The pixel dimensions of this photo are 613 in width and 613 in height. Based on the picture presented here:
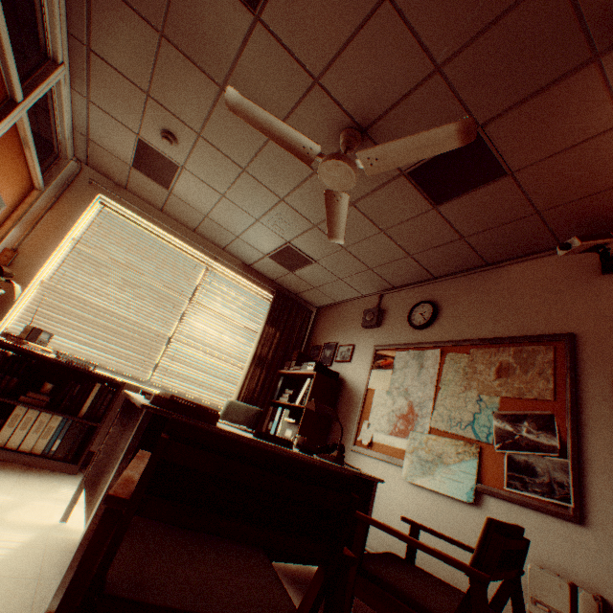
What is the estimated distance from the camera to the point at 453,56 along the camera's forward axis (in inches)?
78.0

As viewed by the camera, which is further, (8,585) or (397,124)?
(397,124)

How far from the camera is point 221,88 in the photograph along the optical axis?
8.78 feet

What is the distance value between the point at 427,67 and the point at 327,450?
3.27m

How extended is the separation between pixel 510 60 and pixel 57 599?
3884mm

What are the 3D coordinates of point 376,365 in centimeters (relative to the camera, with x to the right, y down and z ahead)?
(97, 81, 423)

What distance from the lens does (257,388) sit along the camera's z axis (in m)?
5.11

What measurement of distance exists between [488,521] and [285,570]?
2226 mm

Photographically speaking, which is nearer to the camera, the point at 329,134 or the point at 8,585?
the point at 8,585

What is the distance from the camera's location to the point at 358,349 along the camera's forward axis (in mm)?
4723

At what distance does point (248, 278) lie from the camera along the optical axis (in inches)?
218

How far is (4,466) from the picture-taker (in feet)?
9.61

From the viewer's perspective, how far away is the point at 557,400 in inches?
98.8

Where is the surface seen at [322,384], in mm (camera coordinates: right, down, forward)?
(227, 1120, 4398)

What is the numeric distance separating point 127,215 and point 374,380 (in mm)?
4368

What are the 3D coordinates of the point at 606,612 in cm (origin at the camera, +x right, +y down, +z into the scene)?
(181, 185, 185)

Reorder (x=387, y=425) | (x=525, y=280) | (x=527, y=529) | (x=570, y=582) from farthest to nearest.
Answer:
(x=387, y=425) → (x=525, y=280) → (x=527, y=529) → (x=570, y=582)

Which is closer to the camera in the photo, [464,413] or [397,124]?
[397,124]

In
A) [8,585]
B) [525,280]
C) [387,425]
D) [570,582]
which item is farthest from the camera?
[387,425]

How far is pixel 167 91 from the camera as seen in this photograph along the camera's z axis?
286cm

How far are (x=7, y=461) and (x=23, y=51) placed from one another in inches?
159

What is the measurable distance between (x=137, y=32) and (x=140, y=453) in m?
3.12

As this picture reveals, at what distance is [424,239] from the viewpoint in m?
3.55
